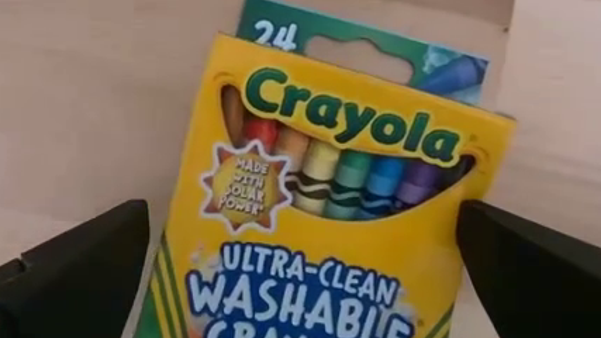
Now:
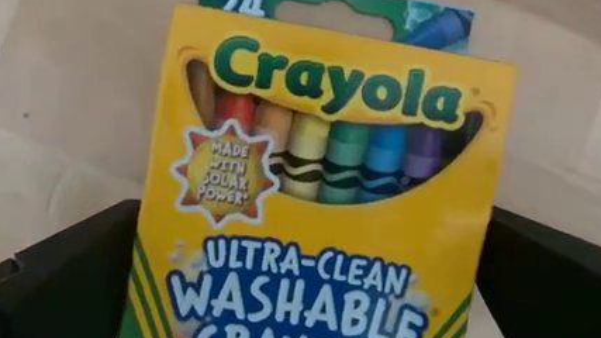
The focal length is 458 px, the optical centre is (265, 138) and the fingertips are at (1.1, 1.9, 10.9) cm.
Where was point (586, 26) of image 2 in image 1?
[472, 8]
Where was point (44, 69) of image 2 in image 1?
out of view
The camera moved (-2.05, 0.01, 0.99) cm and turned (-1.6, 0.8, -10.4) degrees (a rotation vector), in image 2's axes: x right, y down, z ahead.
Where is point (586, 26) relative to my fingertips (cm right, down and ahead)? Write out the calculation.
In image 1: (472, 8)
Lens distortion: small
Without the rotation = (472, 8) rotated by (1.6, -0.8, 10.4) degrees = (487, 34)
Shift in x = 487 − 586 = -99 px
Pixels from centre = 487 − 265 = 222 px
Depth = (focal length × move right − pixels from centre × move ahead) / shift = (458 × (-2.05) − 222 × 0.99) / (-99) = (-938.9 − 219.78) / (-99) = -1158.68 / (-99) = 11.7 cm
Right of the camera = (x − centre x) × depth / focal length = (586 − 265) × 11.7 / 458 = 8.2 cm
Down from the camera = (y − centre y) × depth / focal length = (26 − 138) × 11.7 / 458 = -2.9 cm
Offset = (right, down, depth) − fingertips = (8.2, -2.9, 11.7) − (1.1, 1.9, 10.9) = (7.1, -4.8, 0.8) cm
Between the fingers? no
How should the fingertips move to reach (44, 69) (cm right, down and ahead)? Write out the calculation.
In image 1: out of view, so can't triangulate
Depth ≈ 11.5 cm
Right of the camera = (x − centre x) × depth / focal length = (44 − 265) × 11.5 / 458 = -5.5 cm
Down from the camera = (y − centre y) × depth / focal length = (69 − 138) × 11.5 / 458 = -1.7 cm
Offset = (right, down, depth) − fingertips = (-5.5, -1.7, 11.5) − (1.1, 1.9, 10.9) = (-6.6, -3.6, 0.6) cm
Between the fingers? no
